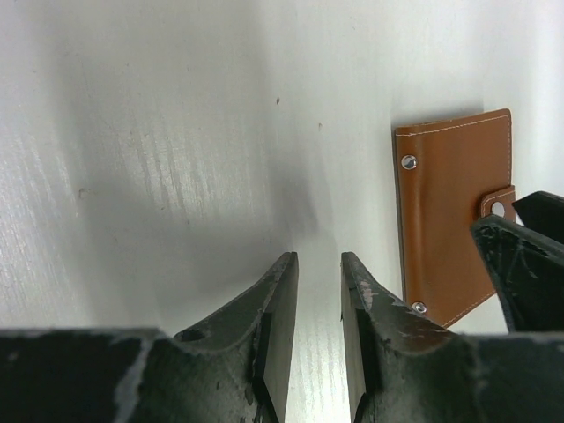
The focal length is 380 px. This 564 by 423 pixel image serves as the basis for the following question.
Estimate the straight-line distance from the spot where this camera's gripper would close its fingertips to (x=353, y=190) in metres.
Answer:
0.04

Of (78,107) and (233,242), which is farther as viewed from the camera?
(233,242)

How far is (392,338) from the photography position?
0.07 meters

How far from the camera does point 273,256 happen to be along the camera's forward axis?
14.7 centimetres

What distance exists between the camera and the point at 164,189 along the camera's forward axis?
0.12 m

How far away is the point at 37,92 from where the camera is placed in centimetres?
10.4

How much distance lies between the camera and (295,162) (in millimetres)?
146

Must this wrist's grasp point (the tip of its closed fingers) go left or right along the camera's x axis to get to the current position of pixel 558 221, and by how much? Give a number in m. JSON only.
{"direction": "right", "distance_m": 0.094}

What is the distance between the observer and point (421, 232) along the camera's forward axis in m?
0.17

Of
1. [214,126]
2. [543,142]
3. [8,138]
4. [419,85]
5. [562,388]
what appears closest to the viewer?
[562,388]

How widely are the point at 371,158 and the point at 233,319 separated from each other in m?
0.11

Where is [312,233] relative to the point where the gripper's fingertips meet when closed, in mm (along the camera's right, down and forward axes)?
(-1, -10, 6)

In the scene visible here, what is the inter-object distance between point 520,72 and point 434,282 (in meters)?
0.14

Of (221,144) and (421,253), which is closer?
(221,144)

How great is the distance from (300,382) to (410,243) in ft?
0.26

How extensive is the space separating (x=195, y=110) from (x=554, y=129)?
25.0 cm

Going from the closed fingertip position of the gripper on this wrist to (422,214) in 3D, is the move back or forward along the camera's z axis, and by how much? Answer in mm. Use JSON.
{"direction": "forward", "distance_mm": 22}

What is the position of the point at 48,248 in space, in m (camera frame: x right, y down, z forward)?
(-0.064, 0.010, 0.111)

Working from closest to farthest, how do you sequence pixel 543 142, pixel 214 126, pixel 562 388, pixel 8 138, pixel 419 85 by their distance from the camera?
1. pixel 562 388
2. pixel 8 138
3. pixel 214 126
4. pixel 419 85
5. pixel 543 142

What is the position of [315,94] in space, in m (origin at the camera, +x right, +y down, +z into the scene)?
(0.013, -0.045, 0.146)

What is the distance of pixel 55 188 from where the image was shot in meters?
0.11

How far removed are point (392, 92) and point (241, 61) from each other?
73 millimetres

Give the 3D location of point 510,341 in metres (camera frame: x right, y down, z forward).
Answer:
(0.020, 0.011, 0.031)

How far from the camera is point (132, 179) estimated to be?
118mm

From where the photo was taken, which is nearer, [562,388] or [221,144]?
[562,388]

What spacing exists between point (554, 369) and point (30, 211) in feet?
0.39

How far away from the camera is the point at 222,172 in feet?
0.43
